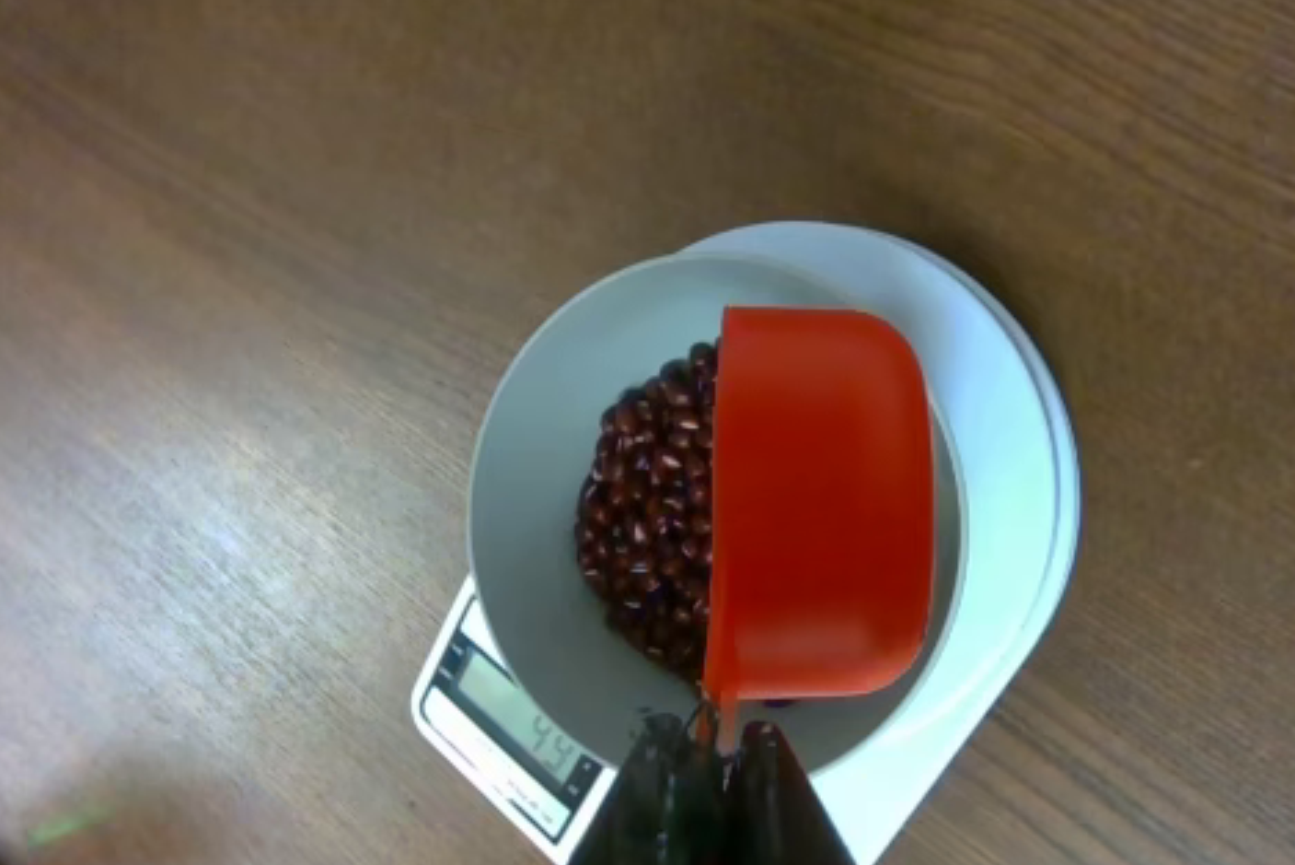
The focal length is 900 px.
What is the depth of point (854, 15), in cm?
27.8
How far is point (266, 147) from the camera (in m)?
0.363
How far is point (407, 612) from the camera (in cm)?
33.1
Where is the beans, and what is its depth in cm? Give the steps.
Location: (653, 518)
Edges: (640, 649), (648, 378)
Span in pixels = sqrt((648 - 640)**2 + (649 - 378)**2) = 271 px
Real span ~ 7.2 cm
Depth = focal length * real span / span in pixels = 900 * 7.2 / 271 = 23.9 cm
